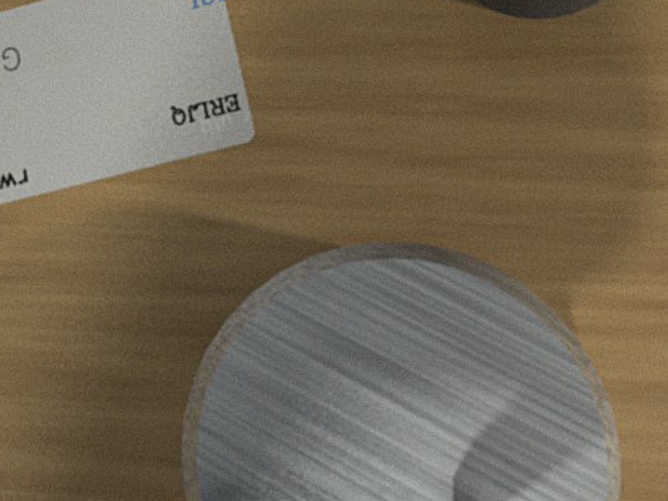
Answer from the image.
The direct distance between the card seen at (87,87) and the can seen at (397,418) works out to 0.119 m.
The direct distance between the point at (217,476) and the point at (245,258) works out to 0.059 m.
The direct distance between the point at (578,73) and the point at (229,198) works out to 0.093 m.
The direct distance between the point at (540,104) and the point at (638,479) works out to 0.093 m.
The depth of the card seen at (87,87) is 0.164 m.
